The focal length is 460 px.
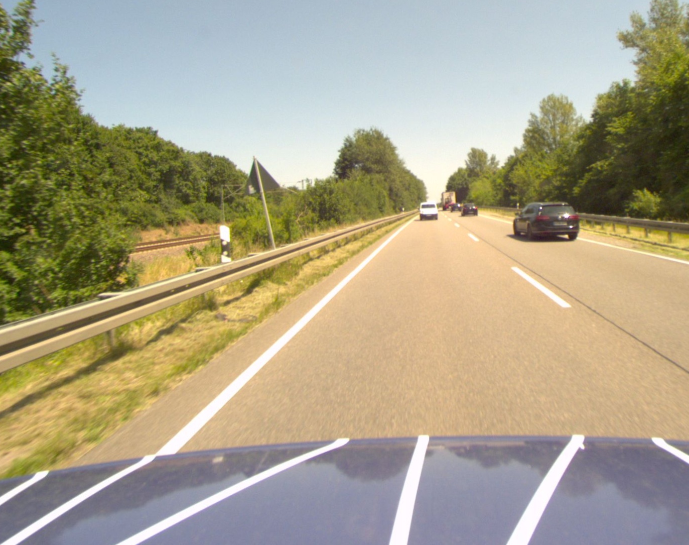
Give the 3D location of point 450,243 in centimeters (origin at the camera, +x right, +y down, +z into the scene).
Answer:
(433, -113, 1765)

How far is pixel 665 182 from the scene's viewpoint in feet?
80.8

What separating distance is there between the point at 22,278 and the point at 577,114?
265 ft

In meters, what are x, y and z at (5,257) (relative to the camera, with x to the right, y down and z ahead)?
(-5.25, -0.33, 8.44)

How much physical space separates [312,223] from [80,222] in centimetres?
2326

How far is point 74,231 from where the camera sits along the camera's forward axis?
8501 mm

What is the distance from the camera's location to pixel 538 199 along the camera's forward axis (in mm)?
53537

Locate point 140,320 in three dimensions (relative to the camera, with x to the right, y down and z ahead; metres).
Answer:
(-2.06, 0.46, 5.43)

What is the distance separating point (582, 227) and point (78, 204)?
1324cm

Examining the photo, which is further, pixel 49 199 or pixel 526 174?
pixel 526 174

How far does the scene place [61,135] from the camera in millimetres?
8823

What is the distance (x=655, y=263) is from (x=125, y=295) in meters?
11.4

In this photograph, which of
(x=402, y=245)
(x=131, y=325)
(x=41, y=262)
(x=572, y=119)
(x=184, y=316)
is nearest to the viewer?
(x=131, y=325)

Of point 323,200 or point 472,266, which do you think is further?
point 323,200

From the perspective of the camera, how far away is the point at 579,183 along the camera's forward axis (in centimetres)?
3468

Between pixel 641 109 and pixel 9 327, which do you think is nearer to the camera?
pixel 9 327

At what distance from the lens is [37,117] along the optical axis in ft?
28.2

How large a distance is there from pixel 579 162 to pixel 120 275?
3853 centimetres

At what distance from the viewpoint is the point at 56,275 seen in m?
7.72

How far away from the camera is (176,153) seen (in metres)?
76.8

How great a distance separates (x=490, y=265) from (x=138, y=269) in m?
7.73

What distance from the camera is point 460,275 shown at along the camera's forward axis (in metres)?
10.3

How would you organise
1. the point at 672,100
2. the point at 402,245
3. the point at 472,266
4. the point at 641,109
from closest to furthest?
1. the point at 472,266
2. the point at 402,245
3. the point at 672,100
4. the point at 641,109
